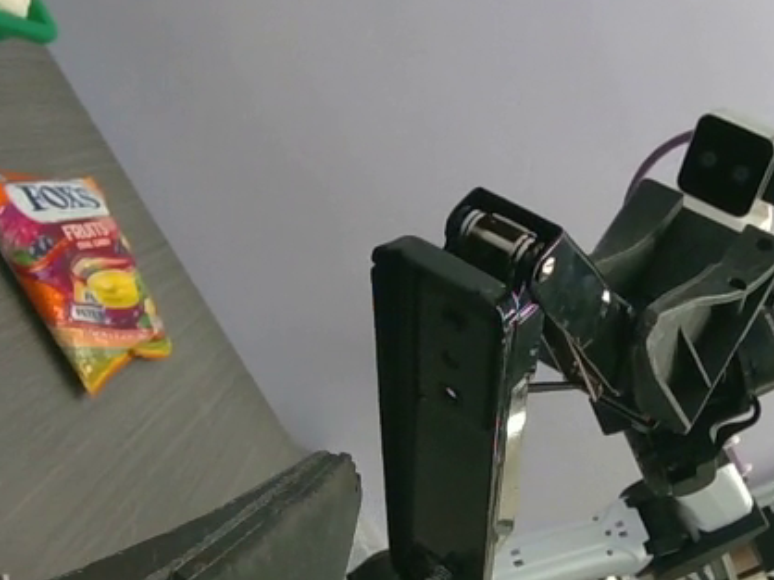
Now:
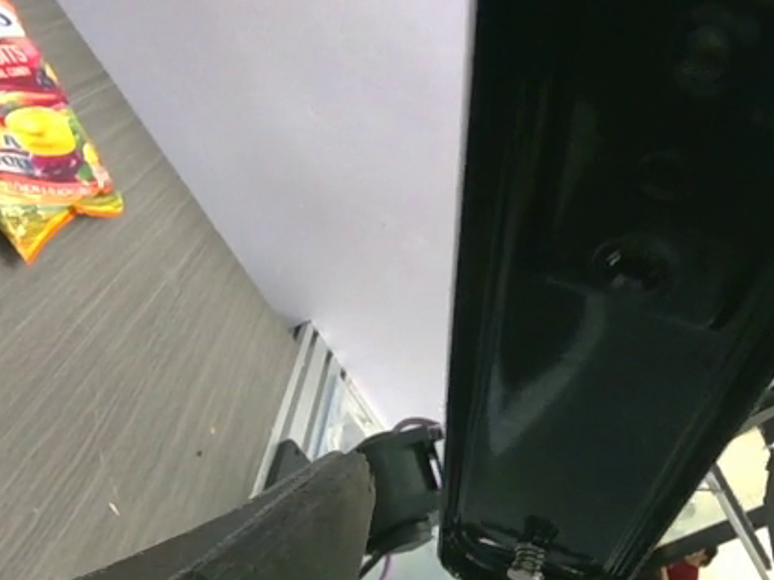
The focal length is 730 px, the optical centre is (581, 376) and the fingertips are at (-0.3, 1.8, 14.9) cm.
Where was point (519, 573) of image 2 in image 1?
out of view
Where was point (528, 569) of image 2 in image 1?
out of view
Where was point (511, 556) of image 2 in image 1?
[432, 572]
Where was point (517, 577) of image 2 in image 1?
out of view
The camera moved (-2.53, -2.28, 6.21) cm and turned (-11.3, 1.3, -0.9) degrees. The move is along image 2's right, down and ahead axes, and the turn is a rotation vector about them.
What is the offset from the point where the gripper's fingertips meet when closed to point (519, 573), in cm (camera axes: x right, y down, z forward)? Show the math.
Match in image 1: out of view, so can't triangulate
Depth by eye: about 13.4 cm
Right of the camera = (x - centre x) * depth / focal length = (519 - 581) * 13.4 / 730 = -1.1 cm
Down from the camera = (y - centre y) * depth / focal length = (573 - 376) * 13.4 / 730 = 3.6 cm
Offset = (right, down, depth) - fingertips = (-1.1, 3.6, 13.4) - (-0.3, 1.8, 14.9) = (-0.8, 1.8, -1.5) cm
Between the fingers? yes
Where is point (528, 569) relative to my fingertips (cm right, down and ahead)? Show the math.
Match in image 1: out of view, so can't triangulate
Depth by eye: about 13.3 cm
Right of the camera = (x - centre x) * depth / focal length = (528 - 581) * 13.3 / 730 = -1.0 cm
Down from the camera = (y - centre y) * depth / focal length = (569 - 376) * 13.3 / 730 = 3.5 cm
Offset = (right, down, depth) - fingertips = (-1.0, 3.5, 13.3) - (-0.3, 1.8, 14.9) = (-0.7, 1.7, -1.6) cm
Between the fingers? yes
